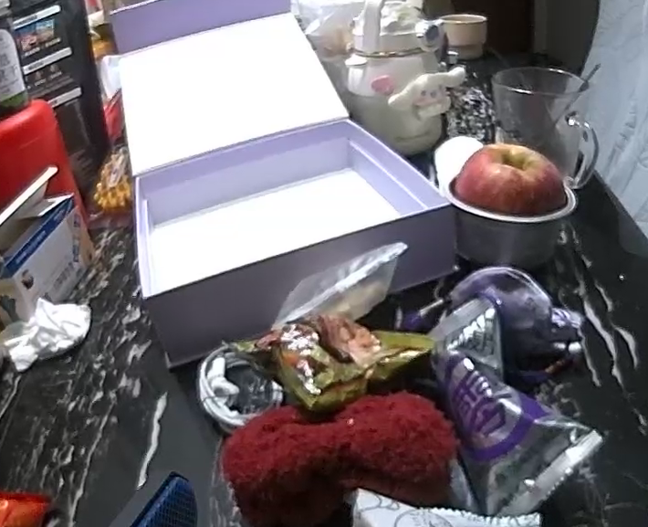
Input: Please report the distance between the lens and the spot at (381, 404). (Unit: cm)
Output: 25.6
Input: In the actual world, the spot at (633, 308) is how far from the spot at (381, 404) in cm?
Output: 21.5
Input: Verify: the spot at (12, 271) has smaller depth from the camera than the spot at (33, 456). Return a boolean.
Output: false
